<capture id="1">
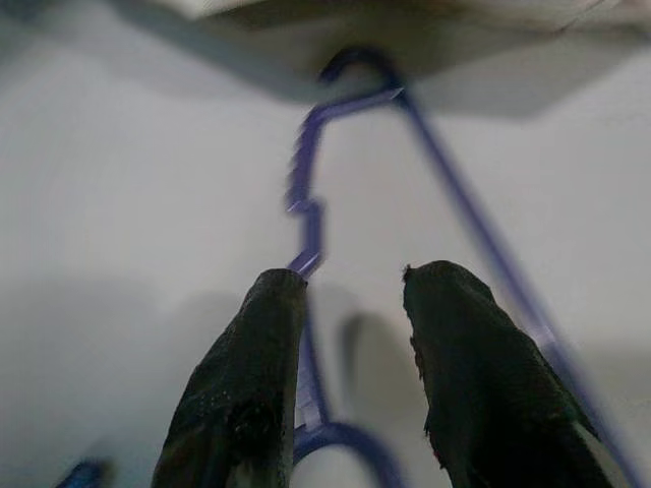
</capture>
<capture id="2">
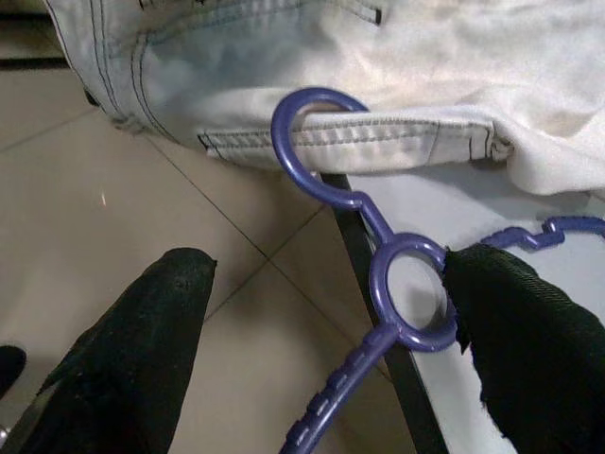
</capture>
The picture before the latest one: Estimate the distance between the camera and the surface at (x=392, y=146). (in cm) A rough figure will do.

roughly 16cm

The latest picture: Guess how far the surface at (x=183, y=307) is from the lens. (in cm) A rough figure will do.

roughly 8cm

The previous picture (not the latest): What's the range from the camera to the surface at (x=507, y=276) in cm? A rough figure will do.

roughly 13cm

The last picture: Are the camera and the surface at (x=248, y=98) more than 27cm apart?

no

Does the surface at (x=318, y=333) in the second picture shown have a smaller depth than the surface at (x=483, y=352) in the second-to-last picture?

no

